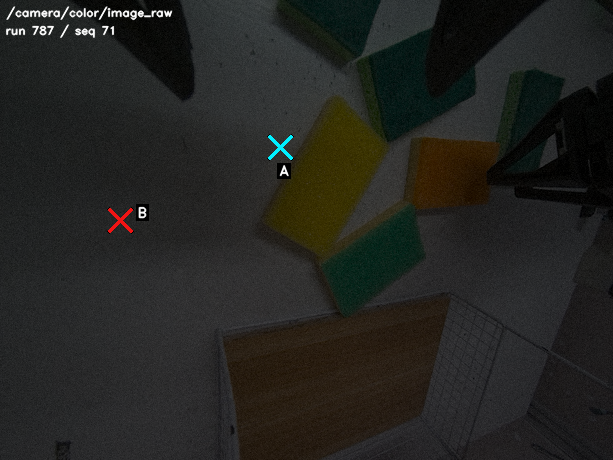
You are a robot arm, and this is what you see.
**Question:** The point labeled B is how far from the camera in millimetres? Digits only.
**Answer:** 190

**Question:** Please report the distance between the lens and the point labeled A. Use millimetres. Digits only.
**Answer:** 220

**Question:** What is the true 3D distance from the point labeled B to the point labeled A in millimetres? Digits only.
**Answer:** 131

